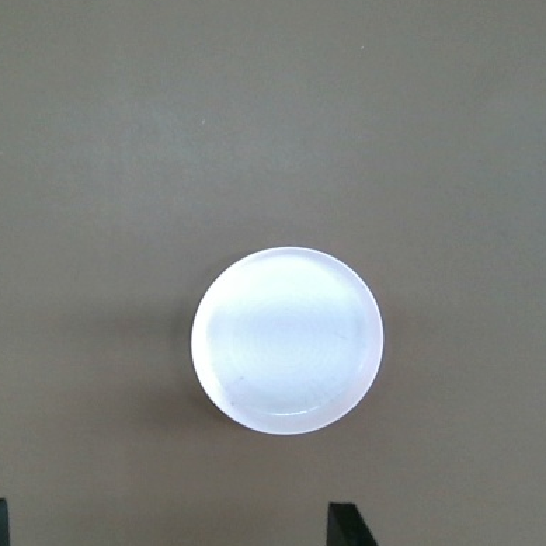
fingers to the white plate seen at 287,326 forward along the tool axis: 37.8 centimetres
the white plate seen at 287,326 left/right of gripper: Right
